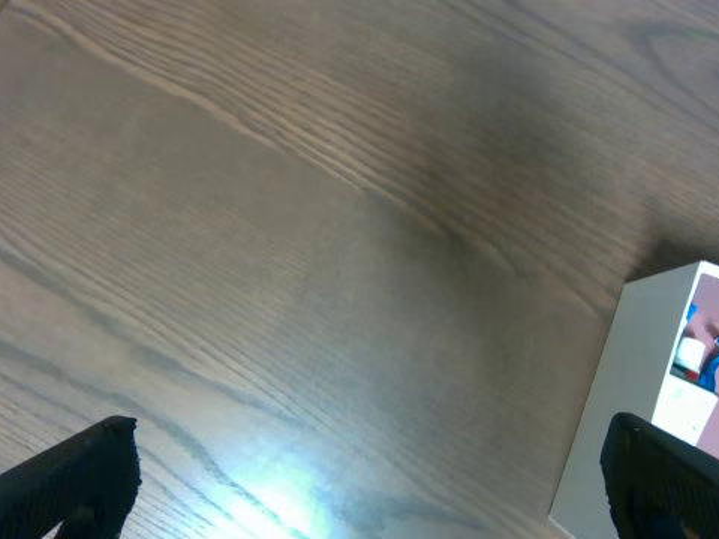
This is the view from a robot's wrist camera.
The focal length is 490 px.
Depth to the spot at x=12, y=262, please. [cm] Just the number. 39.3
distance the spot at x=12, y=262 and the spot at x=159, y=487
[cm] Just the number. 21.7
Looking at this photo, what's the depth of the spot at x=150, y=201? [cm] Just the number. 40.2
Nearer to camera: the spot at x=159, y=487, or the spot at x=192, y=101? spot at x=159, y=487
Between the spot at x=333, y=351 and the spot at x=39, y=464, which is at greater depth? spot at x=333, y=351
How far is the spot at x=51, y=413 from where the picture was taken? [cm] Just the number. 37.0
